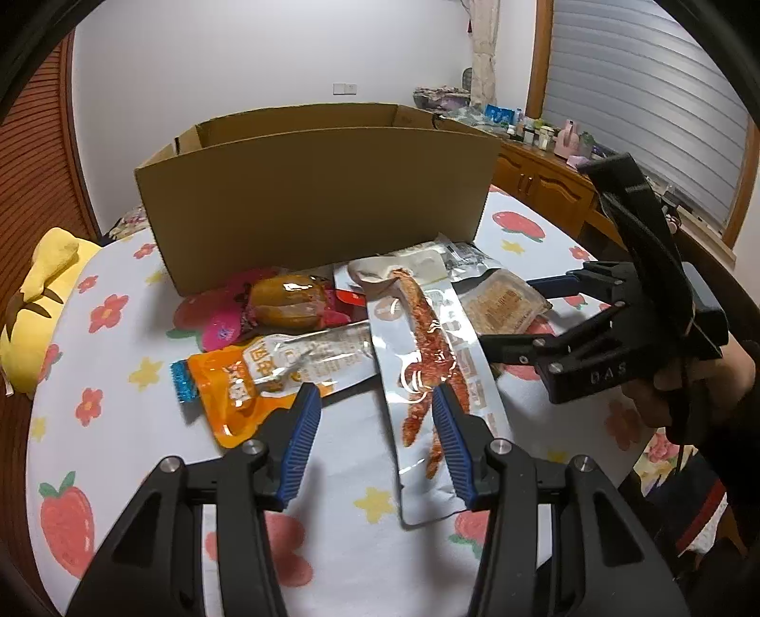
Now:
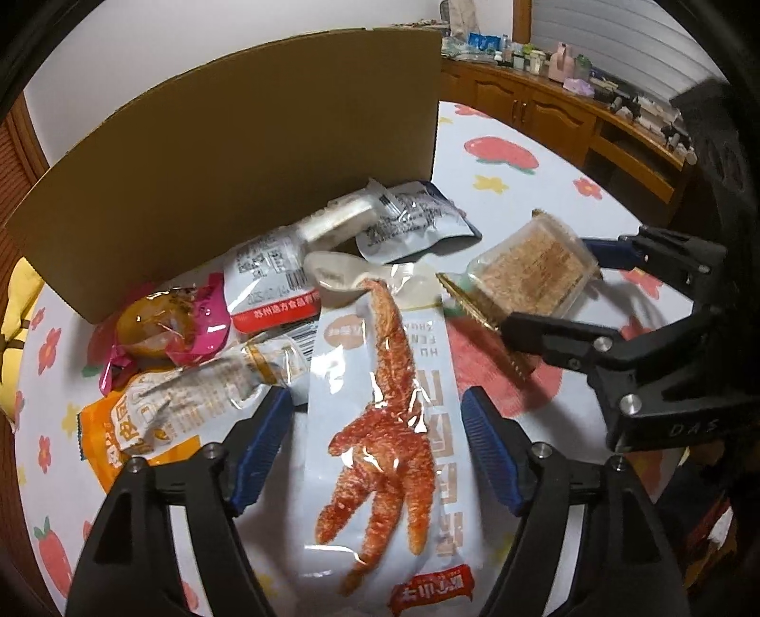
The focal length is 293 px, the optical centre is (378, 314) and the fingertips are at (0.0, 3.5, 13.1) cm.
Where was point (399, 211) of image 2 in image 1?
[461, 257]
